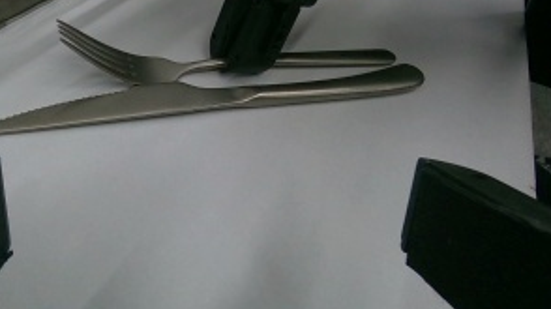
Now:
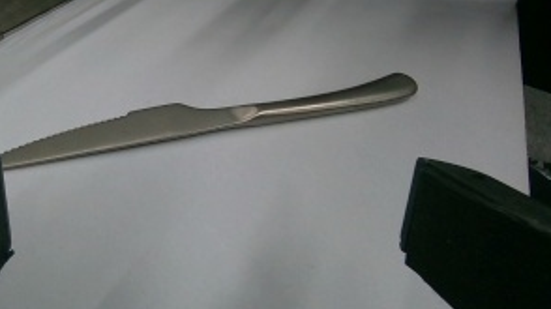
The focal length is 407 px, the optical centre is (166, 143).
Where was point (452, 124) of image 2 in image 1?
[457, 114]
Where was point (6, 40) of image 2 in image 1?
[9, 27]
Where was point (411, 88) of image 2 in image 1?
[417, 79]
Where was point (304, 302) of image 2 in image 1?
[308, 289]
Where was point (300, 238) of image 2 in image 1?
[304, 226]
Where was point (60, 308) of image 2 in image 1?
[64, 293]
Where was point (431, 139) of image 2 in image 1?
[437, 129]
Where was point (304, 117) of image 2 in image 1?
[308, 106]
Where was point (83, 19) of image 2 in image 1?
[86, 7]
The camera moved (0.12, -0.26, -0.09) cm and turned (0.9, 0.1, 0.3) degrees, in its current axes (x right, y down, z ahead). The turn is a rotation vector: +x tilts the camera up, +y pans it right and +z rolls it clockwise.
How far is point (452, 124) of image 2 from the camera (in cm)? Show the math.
Same point in image 1: (457, 114)
Lens distortion: small
Without the rotation = (457, 114) rotated by (-0.9, -0.1, -0.3) degrees = (455, 119)
Disparity in y = 119 - 124 = -5 px, too small to triangulate
Depth ≈ 21.6 cm
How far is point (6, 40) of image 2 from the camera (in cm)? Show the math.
Same point in image 1: (9, 27)
Lens distortion: small
Without the rotation = (9, 27) rotated by (-0.9, -0.1, -0.3) degrees = (8, 35)
Disparity in y = 35 - 40 = -5 px, too small to triangulate
Depth ≈ 21.8 cm
